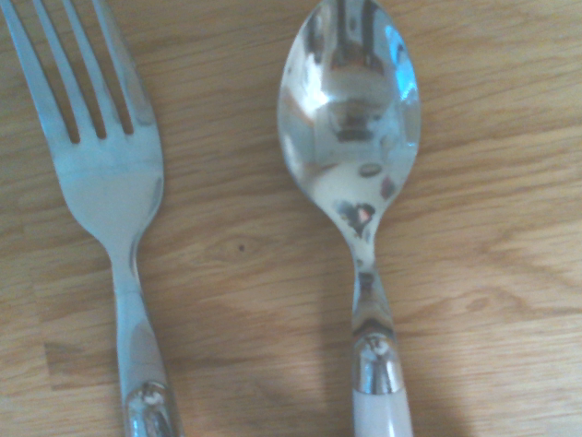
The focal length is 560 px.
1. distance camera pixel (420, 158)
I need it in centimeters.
Close to 14.4 cm.
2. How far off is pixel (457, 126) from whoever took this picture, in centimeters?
14.4 cm, roughly.
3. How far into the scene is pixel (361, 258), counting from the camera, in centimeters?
It's roughly 13.8 cm from the lens.
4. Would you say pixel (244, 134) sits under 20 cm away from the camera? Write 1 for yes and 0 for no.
1
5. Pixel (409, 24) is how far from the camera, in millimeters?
It's roughly 143 mm from the lens.
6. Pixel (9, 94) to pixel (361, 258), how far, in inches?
Roughly 4.0 in.
